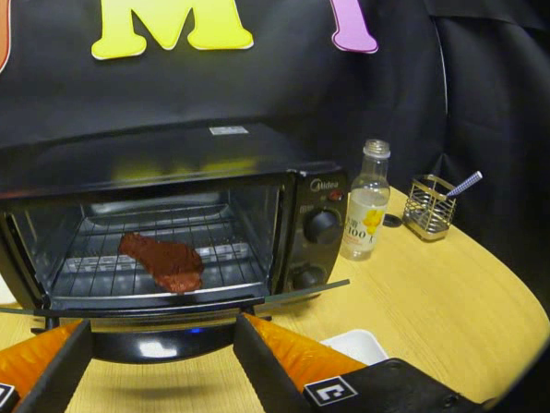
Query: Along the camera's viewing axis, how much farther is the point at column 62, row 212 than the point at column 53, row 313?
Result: Roughly 6.3 cm.
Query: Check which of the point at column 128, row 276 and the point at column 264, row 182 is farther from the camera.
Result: The point at column 128, row 276.
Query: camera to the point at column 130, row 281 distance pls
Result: Roughly 28.5 cm.
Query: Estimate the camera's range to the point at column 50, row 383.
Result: Roughly 6.3 cm.
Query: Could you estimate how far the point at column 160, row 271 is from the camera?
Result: Roughly 28.4 cm.
